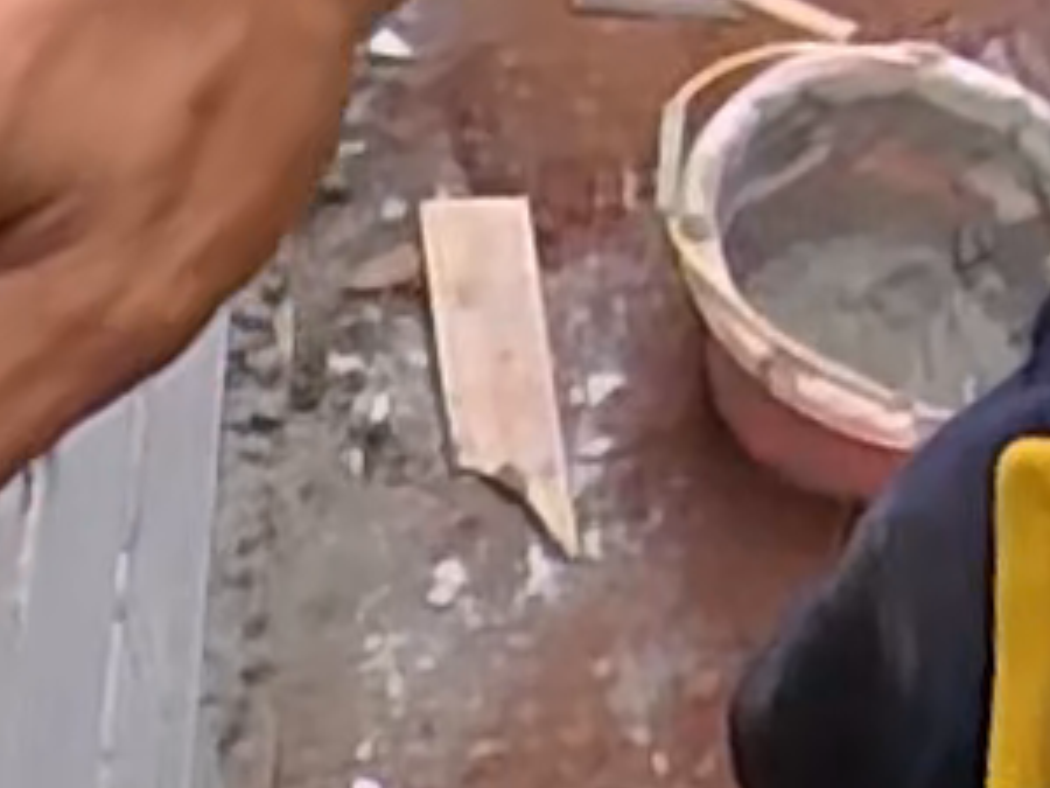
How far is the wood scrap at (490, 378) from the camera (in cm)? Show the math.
Opposite edges: (501, 196), (554, 552)
Real size ~ 24.8 cm
Apparent size = sqrt((554 - 501)**2 + (552 - 196)**2) = 360 px
Focal length ~ 2400 px
Distance = focal length * real size / apparent size = 2400 * 24.8 / 360 = 165.3 cm
